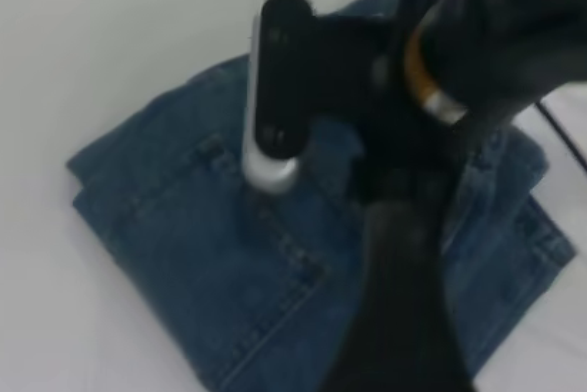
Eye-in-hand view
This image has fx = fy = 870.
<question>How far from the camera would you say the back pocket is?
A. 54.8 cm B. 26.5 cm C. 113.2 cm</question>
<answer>A.</answer>
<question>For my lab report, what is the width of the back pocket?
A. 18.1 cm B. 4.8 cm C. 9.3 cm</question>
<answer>C.</answer>
